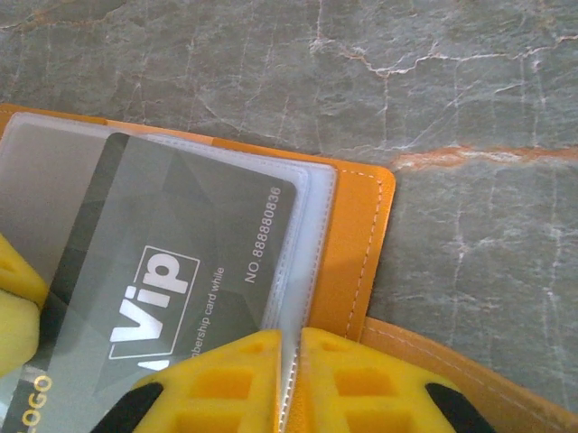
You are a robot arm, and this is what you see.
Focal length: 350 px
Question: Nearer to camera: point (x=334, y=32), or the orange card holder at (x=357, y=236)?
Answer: Going with the orange card holder at (x=357, y=236).

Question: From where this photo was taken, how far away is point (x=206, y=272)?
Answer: Close to 9.4 cm.

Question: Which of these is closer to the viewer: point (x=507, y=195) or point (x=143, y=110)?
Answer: Point (x=507, y=195) sits closer.

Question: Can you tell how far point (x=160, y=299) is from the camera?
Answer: It's roughly 9.2 cm from the lens.

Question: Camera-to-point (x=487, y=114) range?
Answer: About 9.5 cm.

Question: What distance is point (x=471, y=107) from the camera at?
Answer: 9.6 cm or so.

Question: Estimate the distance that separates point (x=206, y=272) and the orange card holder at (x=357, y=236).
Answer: 4.1 cm

